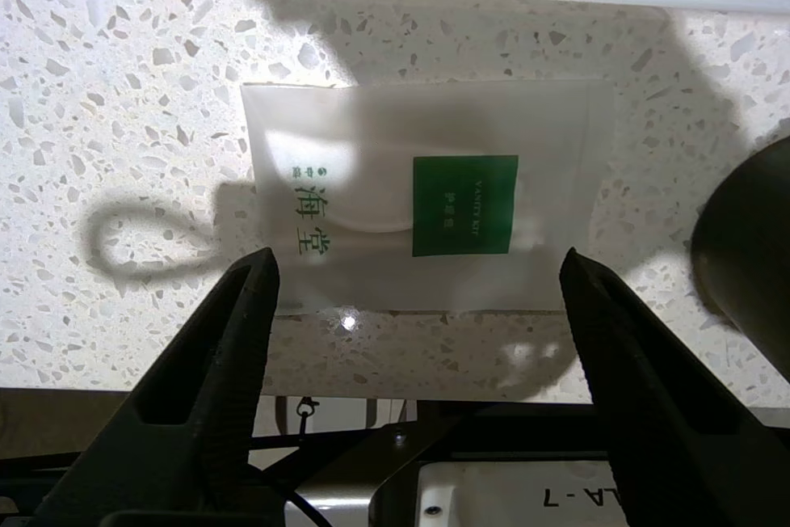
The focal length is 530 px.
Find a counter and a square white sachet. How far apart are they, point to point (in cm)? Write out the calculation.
Counter: pixel (23, 160), depth ≈ 14.7 cm
Square white sachet: pixel (426, 196), depth ≈ 14.9 cm
Difference in the image plane ≈ 11.3 cm
Depth difference = 14.9 − 14.7 = 0.2 cm
Distance = √(difference in the image plane² + depth difference²) = √(11.3² + 0.2²) = 11.3 cm
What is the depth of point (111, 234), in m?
0.159
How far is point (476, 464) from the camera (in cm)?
33.1
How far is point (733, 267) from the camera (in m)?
0.143
